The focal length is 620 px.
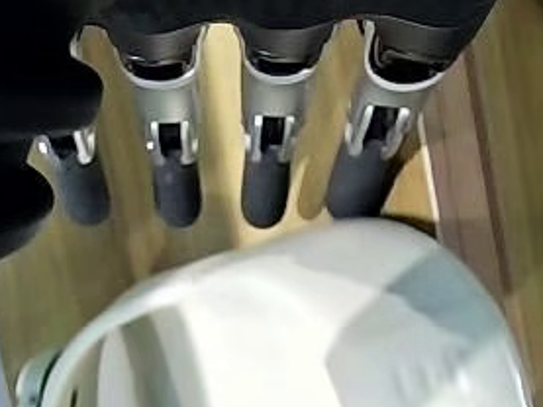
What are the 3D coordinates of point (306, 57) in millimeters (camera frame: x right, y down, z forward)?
(6, -27, 129)

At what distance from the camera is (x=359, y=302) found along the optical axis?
12.5 cm

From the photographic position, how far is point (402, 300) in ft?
0.409

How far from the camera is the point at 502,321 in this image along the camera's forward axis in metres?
0.122

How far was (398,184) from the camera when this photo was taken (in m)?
0.159

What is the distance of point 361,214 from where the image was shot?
0.522 feet

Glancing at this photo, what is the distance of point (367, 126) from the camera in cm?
13.2

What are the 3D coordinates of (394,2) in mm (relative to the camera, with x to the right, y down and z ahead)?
(16, -26, 90)

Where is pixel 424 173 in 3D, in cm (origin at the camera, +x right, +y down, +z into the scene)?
(3.5, -0.6, 15.1)

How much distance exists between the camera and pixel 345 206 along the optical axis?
0.513 feet

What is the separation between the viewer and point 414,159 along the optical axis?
0.506ft

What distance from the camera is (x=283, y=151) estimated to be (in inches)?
5.98
